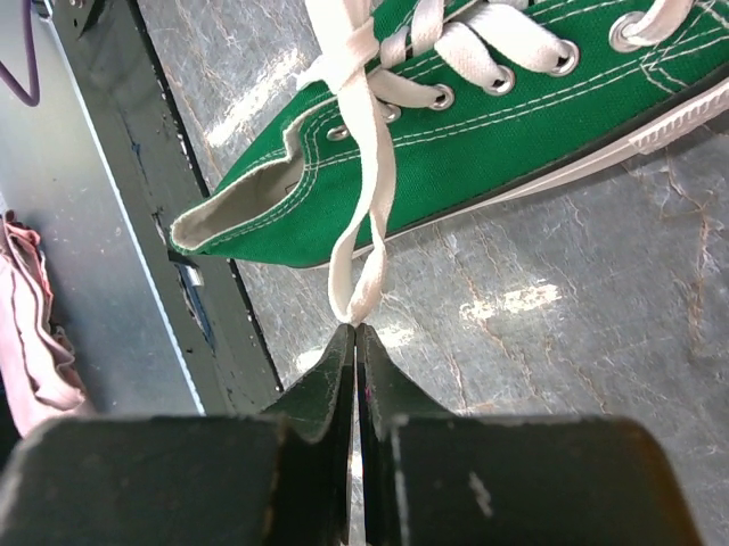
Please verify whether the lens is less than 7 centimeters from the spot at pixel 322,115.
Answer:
no
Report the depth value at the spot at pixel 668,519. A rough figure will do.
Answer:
about 3 centimeters
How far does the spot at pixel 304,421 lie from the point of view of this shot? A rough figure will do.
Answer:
about 7 centimeters
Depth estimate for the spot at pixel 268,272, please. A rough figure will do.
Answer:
about 29 centimeters
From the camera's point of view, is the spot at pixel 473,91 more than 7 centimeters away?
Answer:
yes
